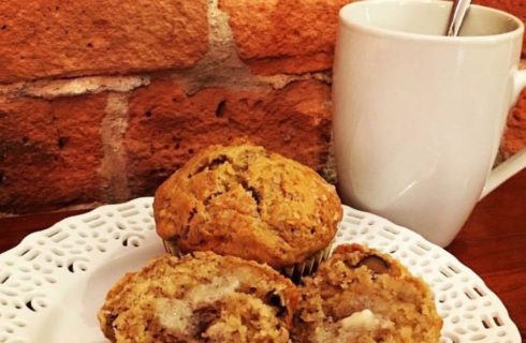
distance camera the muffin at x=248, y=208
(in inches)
18.6 in.
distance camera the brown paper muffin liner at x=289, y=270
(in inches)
18.9 in.
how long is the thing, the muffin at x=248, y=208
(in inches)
3.1 in.
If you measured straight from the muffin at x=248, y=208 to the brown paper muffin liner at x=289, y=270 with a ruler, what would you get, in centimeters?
3.2 cm.
